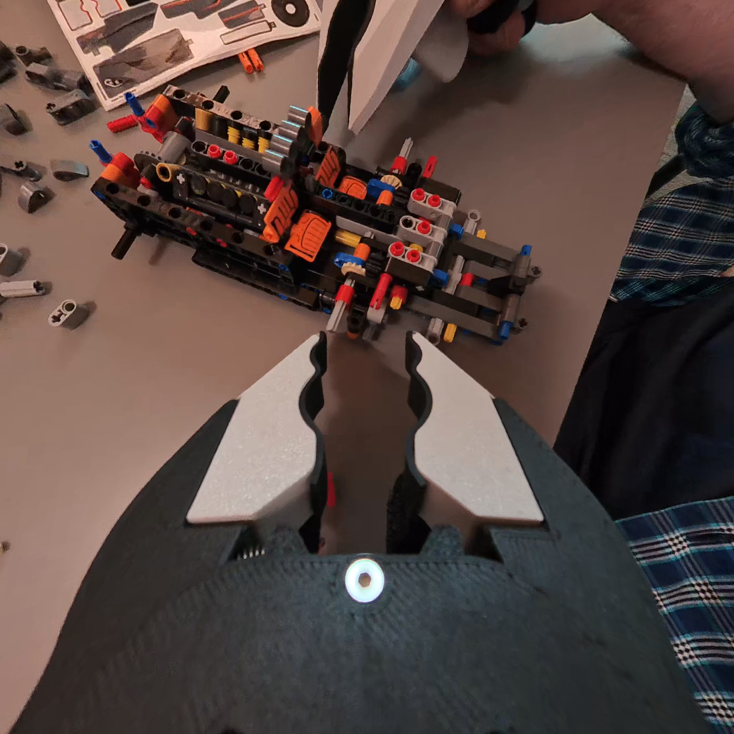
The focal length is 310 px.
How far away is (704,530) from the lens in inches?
5.49

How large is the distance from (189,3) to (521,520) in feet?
1.062

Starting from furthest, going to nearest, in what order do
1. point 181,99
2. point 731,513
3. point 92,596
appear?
point 181,99 → point 731,513 → point 92,596

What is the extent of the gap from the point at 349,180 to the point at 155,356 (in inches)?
5.44

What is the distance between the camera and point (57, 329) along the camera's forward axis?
0.159 metres

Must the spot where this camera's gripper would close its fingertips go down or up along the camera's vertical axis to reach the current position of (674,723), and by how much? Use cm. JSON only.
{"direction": "down", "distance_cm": 6.1}

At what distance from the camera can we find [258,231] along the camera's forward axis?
15.0 cm

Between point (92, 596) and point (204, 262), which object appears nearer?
point (92, 596)

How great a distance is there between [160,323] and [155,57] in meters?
0.166

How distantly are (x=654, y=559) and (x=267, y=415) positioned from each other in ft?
0.637

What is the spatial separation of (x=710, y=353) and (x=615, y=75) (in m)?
0.198

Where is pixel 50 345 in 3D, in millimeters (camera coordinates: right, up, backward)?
(-162, 11, -158)

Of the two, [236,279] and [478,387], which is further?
[236,279]

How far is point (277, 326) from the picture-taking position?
0.167m

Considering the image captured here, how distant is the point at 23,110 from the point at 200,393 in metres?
0.202

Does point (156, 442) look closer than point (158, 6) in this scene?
Yes

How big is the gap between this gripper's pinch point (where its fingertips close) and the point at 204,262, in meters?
0.093

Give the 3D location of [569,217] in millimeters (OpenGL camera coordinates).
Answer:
(124, 92, -189)

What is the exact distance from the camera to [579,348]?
6.86 inches

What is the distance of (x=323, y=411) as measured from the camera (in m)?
0.160

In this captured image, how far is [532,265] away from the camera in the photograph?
0.182m

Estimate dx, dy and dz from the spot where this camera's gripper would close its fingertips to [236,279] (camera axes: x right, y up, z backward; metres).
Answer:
(-0.070, 0.031, -0.012)

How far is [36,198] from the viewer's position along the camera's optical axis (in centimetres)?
16.7

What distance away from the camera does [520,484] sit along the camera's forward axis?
6.8 centimetres

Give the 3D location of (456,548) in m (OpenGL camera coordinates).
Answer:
(0.016, -0.033, -0.056)

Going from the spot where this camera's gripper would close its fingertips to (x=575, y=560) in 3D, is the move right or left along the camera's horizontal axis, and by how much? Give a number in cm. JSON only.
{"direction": "right", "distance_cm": 3.7}

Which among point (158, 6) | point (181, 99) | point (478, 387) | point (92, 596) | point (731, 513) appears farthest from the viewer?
point (158, 6)
